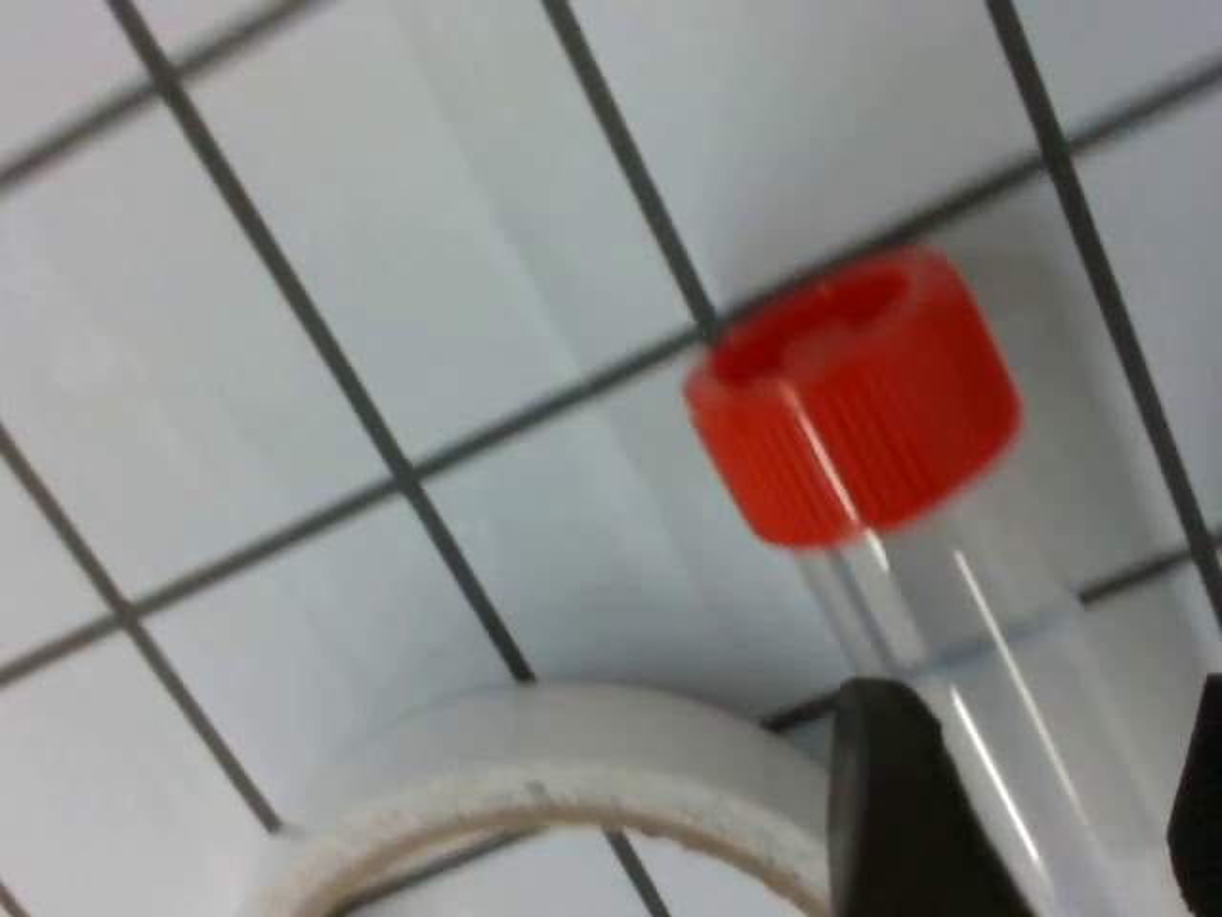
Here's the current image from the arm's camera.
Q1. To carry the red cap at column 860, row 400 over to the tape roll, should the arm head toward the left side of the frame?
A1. yes

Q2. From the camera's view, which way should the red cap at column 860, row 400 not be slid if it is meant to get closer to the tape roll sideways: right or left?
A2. right

